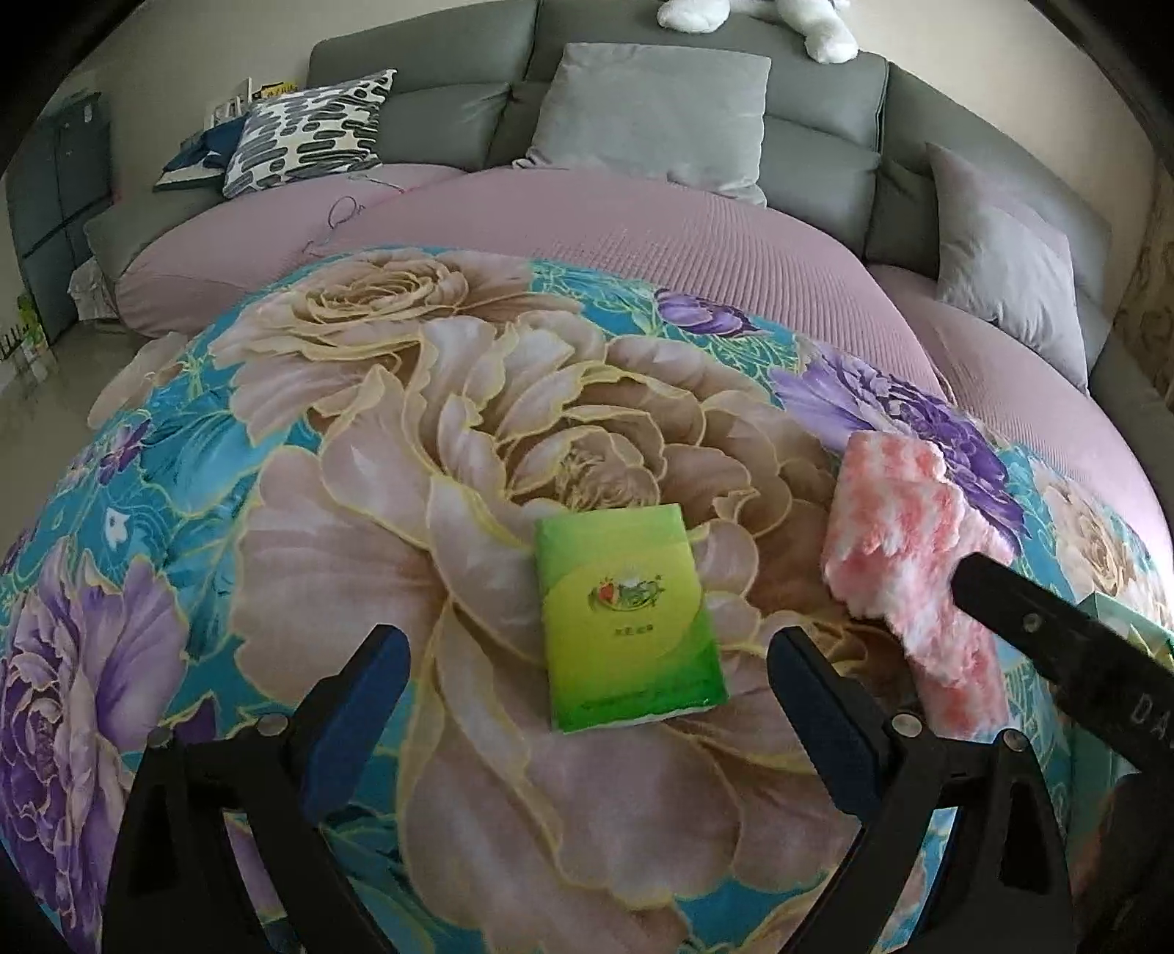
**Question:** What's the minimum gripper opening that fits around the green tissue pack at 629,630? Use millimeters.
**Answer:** roughly 44 mm

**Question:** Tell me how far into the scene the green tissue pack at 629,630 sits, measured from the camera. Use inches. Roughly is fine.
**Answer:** roughly 5 in

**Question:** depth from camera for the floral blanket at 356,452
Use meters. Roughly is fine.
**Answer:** roughly 0.17 m

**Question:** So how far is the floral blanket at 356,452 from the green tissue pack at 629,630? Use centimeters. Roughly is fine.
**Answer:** roughly 13 cm

